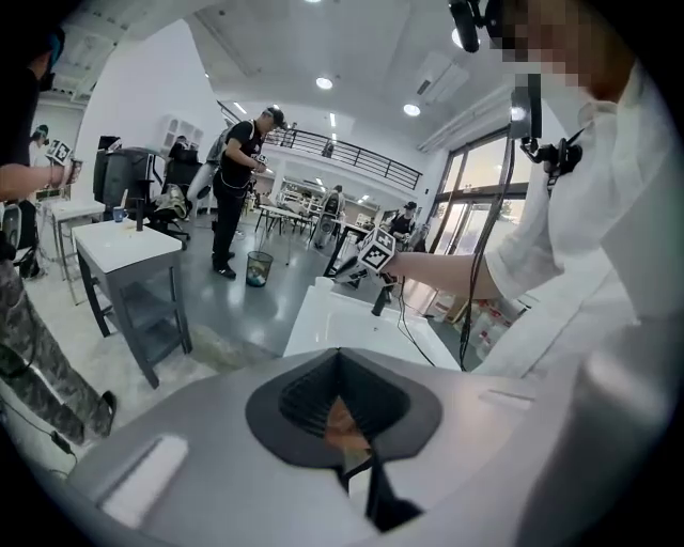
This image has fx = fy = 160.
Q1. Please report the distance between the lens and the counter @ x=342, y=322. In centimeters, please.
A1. 54.0 centimeters.

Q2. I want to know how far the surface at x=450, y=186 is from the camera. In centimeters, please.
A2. 409.8 centimeters.

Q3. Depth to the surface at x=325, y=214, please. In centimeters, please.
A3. 312.1 centimeters.

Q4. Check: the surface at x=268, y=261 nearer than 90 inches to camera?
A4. Yes.

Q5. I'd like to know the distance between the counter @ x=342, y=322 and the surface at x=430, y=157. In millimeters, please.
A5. 7013 millimeters.

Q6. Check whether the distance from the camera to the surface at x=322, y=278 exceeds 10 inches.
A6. Yes.

